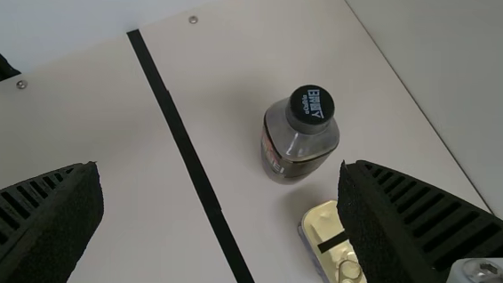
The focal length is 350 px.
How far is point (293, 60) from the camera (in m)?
0.497
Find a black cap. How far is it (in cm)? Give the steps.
Pixel: (310, 109)
Edges: (296, 128), (323, 89)
Size in the image = √((323 - 296)² + (128 - 89)²) = 47 px
Physical size ≈ 4.1 cm
Distance from the camera = focal length × physical size / size in the image = 350 × 4.1 / 47 = 30.5 cm
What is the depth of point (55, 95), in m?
0.473
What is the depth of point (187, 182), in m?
0.436
